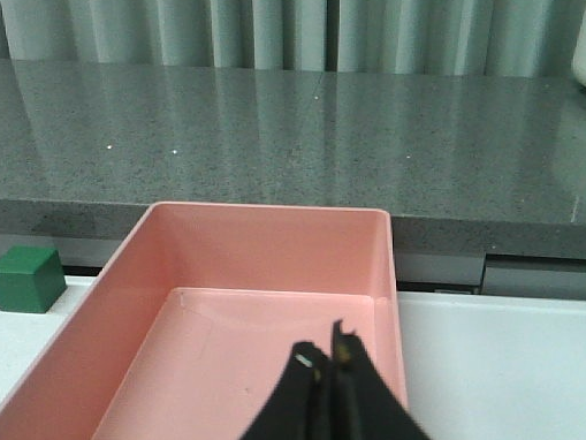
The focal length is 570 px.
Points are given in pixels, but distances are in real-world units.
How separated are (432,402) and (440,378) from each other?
0.100ft

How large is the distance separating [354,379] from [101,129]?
2.489 ft

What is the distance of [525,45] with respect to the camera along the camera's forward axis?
3.563 feet

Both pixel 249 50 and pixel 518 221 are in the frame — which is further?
pixel 249 50

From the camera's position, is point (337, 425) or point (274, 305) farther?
point (274, 305)

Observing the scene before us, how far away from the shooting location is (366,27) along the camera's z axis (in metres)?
1.112

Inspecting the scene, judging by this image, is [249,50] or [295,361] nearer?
[295,361]

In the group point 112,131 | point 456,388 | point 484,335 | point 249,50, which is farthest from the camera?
point 249,50

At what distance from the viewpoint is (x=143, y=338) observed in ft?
1.774

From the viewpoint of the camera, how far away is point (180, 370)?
50.5 cm

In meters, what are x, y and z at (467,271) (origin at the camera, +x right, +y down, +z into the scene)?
(0.189, 0.055, 0.604)

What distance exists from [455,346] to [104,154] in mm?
469

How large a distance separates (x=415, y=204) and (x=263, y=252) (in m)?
0.167

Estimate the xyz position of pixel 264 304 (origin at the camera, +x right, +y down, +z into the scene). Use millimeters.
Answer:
(-30, 88, 589)

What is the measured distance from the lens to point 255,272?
600mm

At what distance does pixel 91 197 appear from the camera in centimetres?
60.9

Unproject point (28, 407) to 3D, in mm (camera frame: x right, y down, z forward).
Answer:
(-165, 117, 362)

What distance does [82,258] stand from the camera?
637 millimetres

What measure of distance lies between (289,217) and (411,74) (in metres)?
0.663

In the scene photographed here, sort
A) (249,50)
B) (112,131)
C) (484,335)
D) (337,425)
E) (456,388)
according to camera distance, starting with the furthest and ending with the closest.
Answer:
1. (249,50)
2. (112,131)
3. (484,335)
4. (456,388)
5. (337,425)

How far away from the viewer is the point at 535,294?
0.605 metres

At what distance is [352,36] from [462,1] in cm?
21.2

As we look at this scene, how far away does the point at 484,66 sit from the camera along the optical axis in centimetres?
113.8
